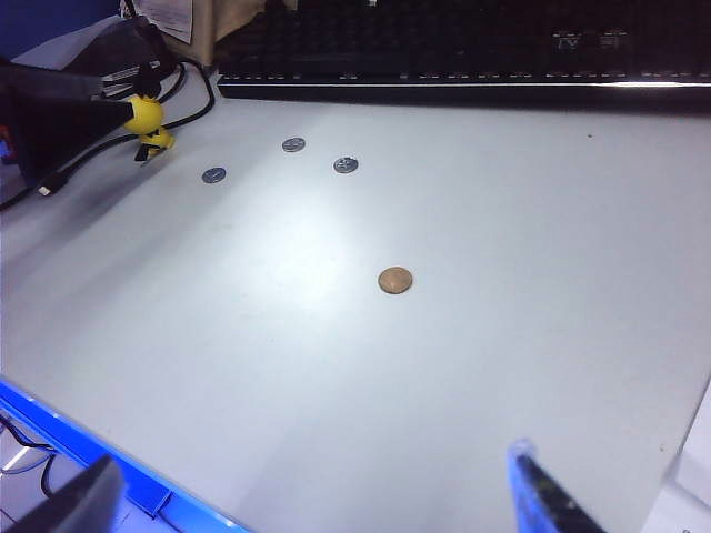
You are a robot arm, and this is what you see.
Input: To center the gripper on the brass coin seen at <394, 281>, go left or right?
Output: For the brass coin seen at <394, 281>, it's right.
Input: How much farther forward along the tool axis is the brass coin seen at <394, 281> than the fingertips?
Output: 18.6 centimetres along the approach axis.
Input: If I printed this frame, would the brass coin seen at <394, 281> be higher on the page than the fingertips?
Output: Yes.
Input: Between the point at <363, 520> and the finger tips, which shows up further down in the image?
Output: The point at <363, 520> is further down in the image.
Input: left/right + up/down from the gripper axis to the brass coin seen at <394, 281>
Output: Move 2.4 centimetres to the right and 8.2 centimetres down.
